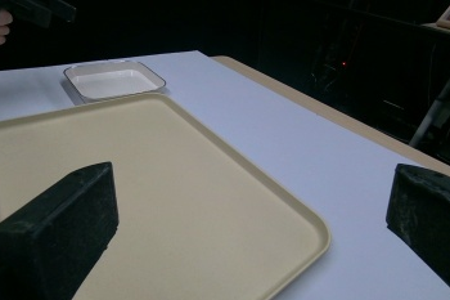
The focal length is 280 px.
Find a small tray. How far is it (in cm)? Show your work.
Location: (103, 80)
Opposite edges: (73, 85), (153, 72)
Span in the image = √((153 - 73)² + (85 - 72)²) = 81 px
Actual span ≈ 14.9 cm
Depth = focal length · actual span / span in the image = 280 · 14.9 / 81 = 51.5 cm
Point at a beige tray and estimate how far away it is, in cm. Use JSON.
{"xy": [219, 237], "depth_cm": 27.2}
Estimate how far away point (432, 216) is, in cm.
6.8
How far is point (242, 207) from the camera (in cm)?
30.7
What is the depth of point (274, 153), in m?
0.402
